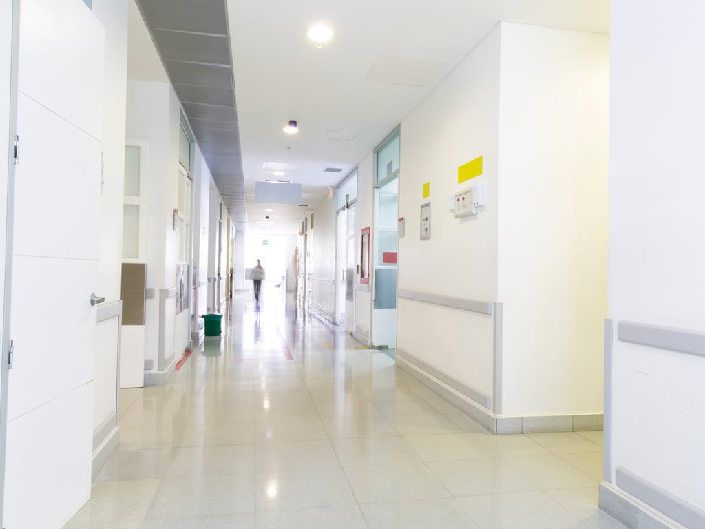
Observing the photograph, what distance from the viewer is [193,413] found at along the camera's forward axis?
429cm

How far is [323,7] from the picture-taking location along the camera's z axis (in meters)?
3.82

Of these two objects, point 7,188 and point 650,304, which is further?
point 650,304

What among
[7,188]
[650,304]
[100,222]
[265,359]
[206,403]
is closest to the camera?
[7,188]

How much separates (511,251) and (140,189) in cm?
382

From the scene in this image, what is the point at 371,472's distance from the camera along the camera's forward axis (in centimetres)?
308

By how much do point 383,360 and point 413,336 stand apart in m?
1.15

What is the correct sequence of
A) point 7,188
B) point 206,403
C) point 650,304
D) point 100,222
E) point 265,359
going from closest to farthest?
point 7,188
point 650,304
point 100,222
point 206,403
point 265,359

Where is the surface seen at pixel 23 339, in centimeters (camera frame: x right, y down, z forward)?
(-136, 31, 206)

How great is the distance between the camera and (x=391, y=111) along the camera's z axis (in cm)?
623

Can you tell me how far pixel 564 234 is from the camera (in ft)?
13.1

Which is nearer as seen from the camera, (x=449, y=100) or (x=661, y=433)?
(x=661, y=433)

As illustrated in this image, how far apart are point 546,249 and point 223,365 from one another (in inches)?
169

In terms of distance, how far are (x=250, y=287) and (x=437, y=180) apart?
1037 inches

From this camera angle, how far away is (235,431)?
383cm

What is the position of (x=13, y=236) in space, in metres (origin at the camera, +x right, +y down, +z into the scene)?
(-1.32, -0.11, 1.95)

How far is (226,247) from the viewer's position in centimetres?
1614

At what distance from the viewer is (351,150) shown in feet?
27.0

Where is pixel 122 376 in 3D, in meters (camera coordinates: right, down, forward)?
(-2.38, 1.16, 5.12)

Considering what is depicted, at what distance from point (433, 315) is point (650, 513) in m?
3.19

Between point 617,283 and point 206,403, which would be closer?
point 617,283

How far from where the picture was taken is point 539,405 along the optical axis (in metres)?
3.97

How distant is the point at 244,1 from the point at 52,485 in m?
3.39
